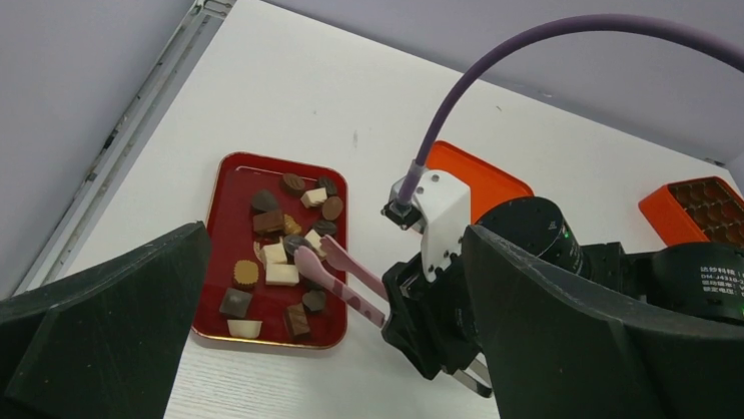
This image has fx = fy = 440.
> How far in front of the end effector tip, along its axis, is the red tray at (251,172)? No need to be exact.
0.29 m
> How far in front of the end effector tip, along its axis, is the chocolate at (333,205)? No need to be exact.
0.25 m
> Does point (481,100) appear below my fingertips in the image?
No
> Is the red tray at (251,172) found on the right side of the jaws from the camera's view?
No
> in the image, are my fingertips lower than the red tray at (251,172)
Yes
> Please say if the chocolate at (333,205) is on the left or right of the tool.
Left
